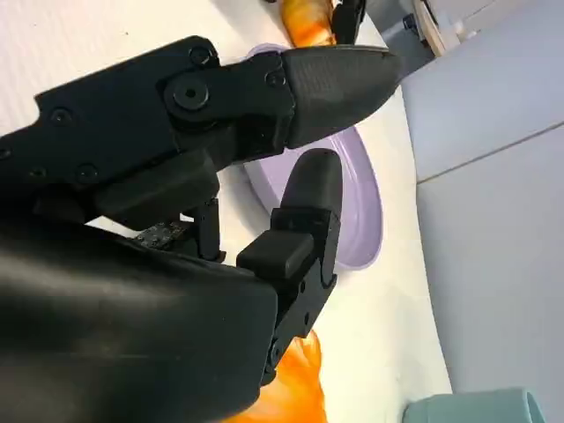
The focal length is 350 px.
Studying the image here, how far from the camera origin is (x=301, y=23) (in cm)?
35.1

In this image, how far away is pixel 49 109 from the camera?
5.8 centimetres

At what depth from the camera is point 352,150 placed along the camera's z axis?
0.351 metres
